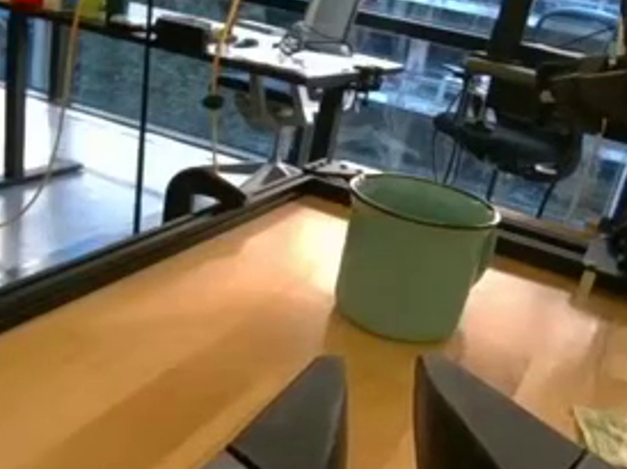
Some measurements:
- Looking at the picture, what's the actual width of the cup @ (419,227)?
[a] 4.1 in
[b] 7.4 in
- [a]
- Please report the distance between the lens and the cup @ (419,227).
[a] 19.7 in
[b] 11.6 in
- [a]
